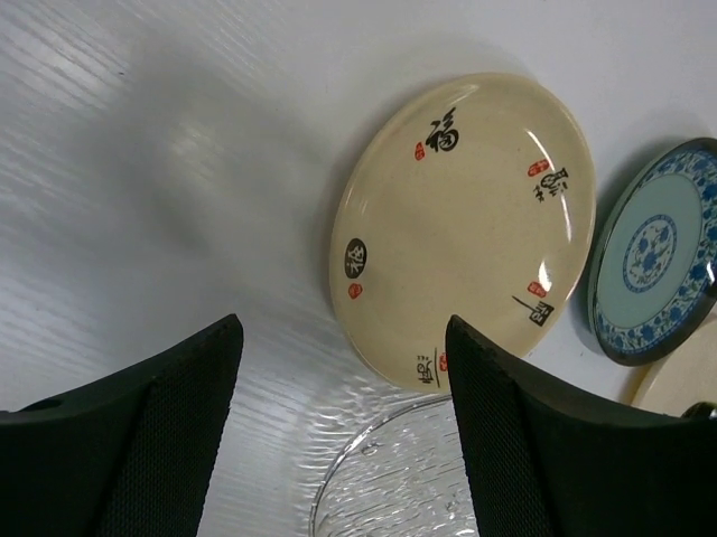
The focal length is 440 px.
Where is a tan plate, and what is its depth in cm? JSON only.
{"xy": [466, 215], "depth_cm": 21.7}
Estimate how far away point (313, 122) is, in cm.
17.2
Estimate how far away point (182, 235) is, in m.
0.16
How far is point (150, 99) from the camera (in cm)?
14.7
